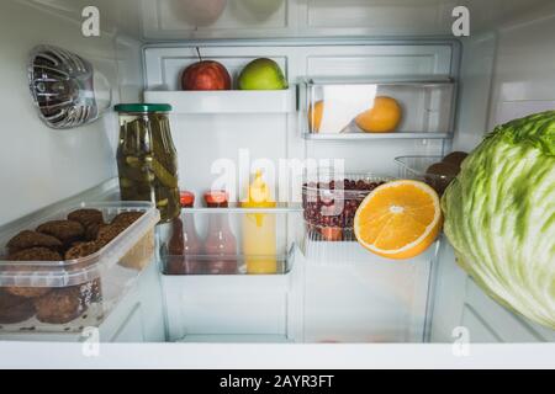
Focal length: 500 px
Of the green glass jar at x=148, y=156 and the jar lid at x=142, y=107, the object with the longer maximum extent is the green glass jar.
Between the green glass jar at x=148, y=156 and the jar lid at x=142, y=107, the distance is 2.5 in.
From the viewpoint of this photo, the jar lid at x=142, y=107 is 23.1 in away.
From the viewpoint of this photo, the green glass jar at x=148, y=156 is 24.2 in away.
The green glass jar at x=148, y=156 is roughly 2.9 in across.
